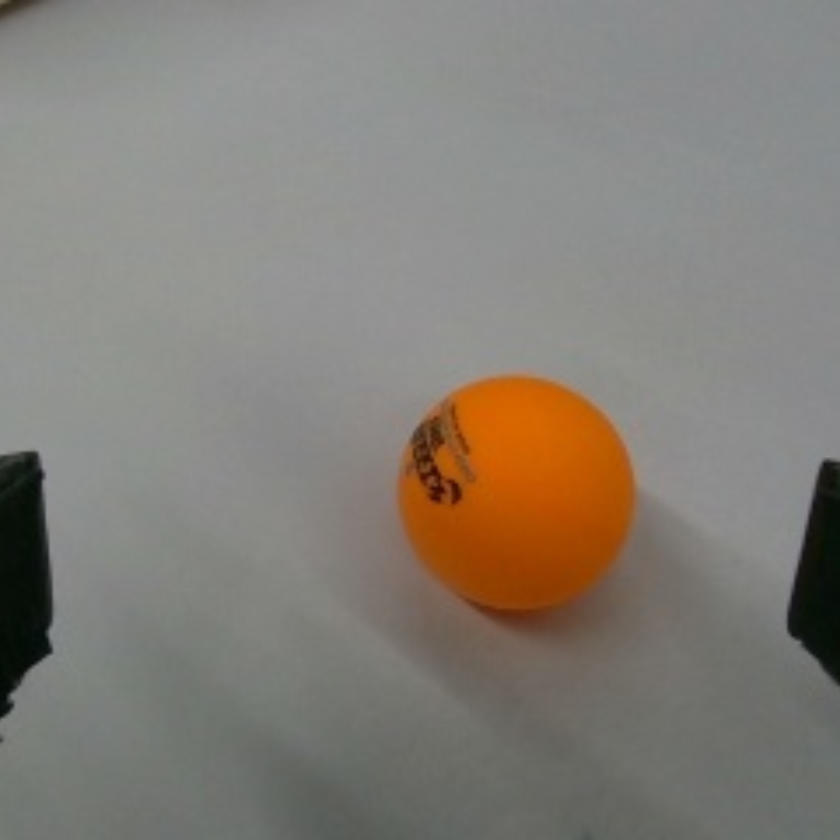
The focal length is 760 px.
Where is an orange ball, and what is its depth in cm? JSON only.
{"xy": [516, 463], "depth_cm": 11.7}
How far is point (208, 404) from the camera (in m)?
0.174
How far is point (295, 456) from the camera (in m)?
0.163
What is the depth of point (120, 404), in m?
0.175
